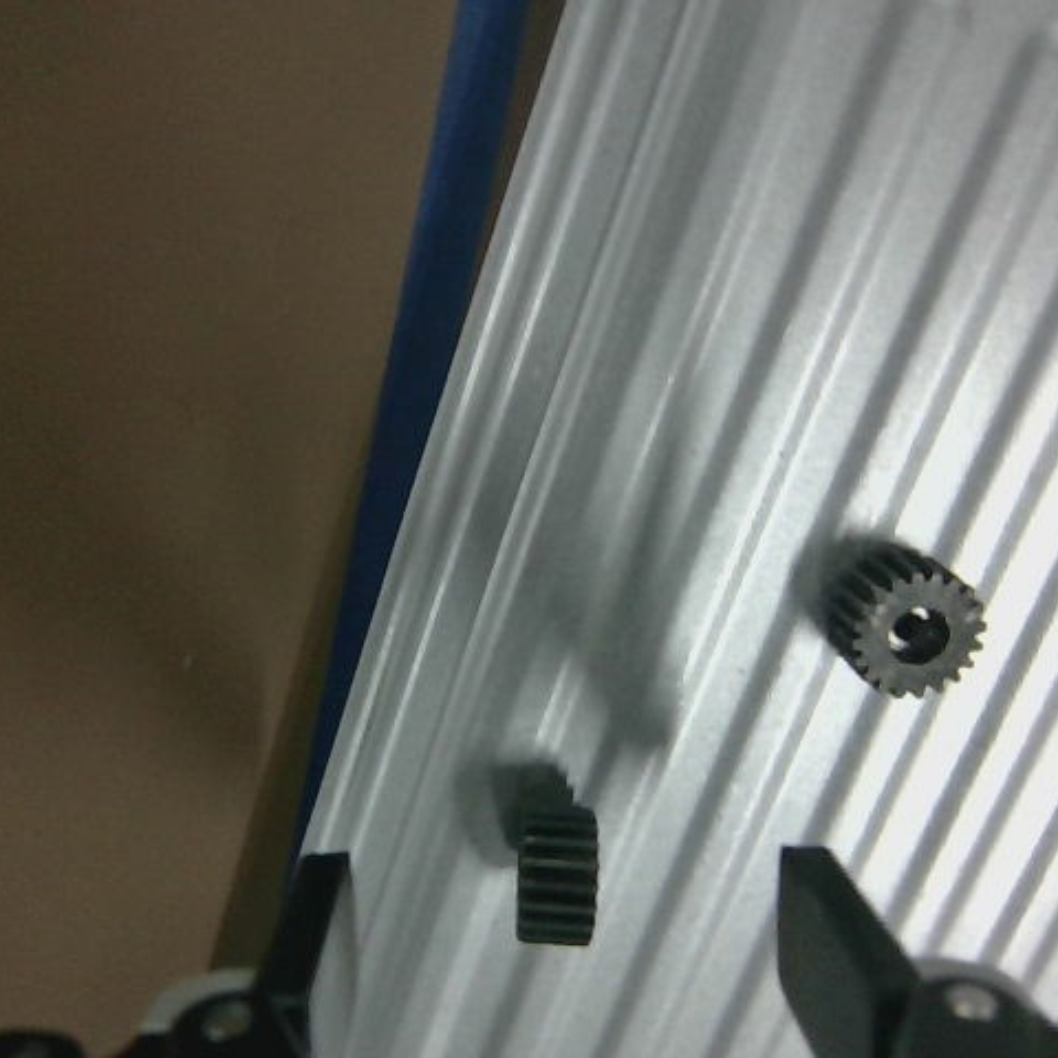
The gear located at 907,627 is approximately 2.2 cm in width.
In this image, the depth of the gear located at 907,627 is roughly 15.8 cm.
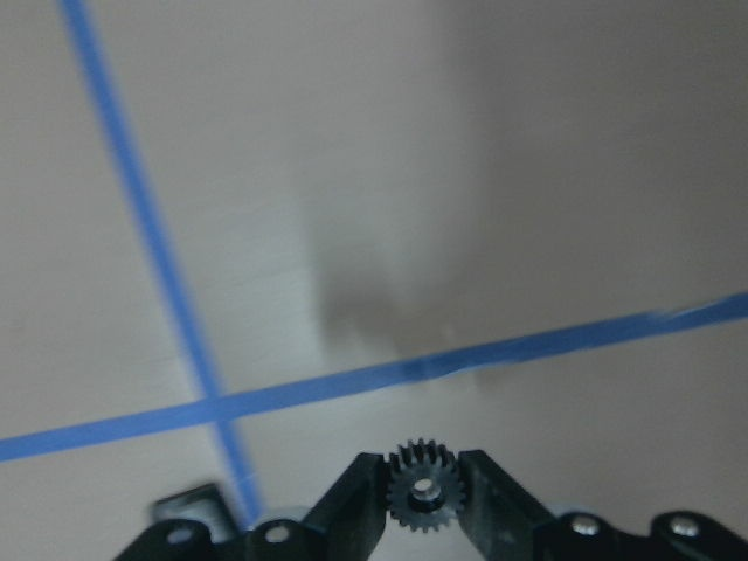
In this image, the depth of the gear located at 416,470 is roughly 13.6 cm.
